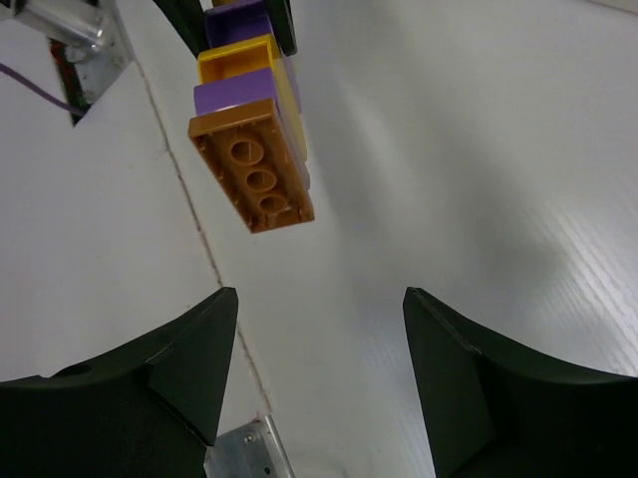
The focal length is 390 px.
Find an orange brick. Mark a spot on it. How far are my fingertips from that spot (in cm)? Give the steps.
Where the fingertips would meet: pixel (318, 300), depth ≈ 14.9 cm
Orange brick: pixel (242, 141), depth ≈ 14.7 cm
Forward = object depth − fingertip depth = 14.7 − 14.9 = -0.2 cm
Right of the fingertips ≈ -2.9 cm
Down from the fingertips ≈ -6.0 cm
Straight-line distance = √(forward² + right² + down²) = √((-0.2)² + (-2.9)² + (-6.0)²) = 6.7 cm
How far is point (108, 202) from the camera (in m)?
0.447
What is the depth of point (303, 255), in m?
0.327
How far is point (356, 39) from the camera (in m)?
0.315
